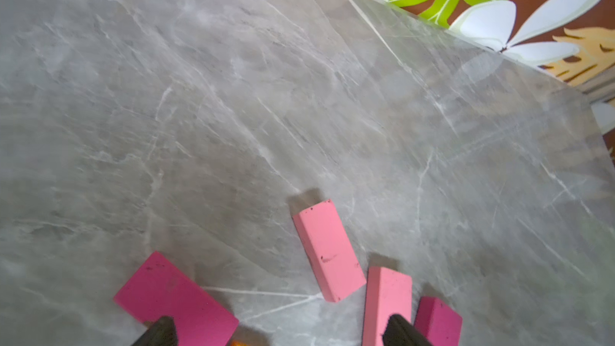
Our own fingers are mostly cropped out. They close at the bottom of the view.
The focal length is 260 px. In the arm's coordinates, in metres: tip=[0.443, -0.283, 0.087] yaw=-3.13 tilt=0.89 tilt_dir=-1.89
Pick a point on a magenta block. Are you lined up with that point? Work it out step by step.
Magenta block: pixel (176, 309)
Going straight down, the gripper lands at: (236, 314)
Gap right in the image ≈ -0.035 m
Gap up in the image ≈ 0.004 m
Image right, in the arm's axes = (cos(yaw), sin(yaw)) = (cos(-3.13), sin(-3.13)) = (-1.000, -0.012)
Image up, in the arm's axes = (-sin(yaw), cos(yaw)) = (0.012, -1.000)
Move = gap right × image right + gap up × image up = -0.035 × (-1.000, -0.012) + 0.004 × (0.012, -1.000) = (0.035, -0.004) m
Target = tip + move = (0.443, -0.283) + (0.035, -0.004) = (0.478, -0.287) m
Distance to move = √(0.035² + (-0.004)²) = 0.035 m
Lined up (within 0.02 m)? 0.035 ≥ 0.02, so no
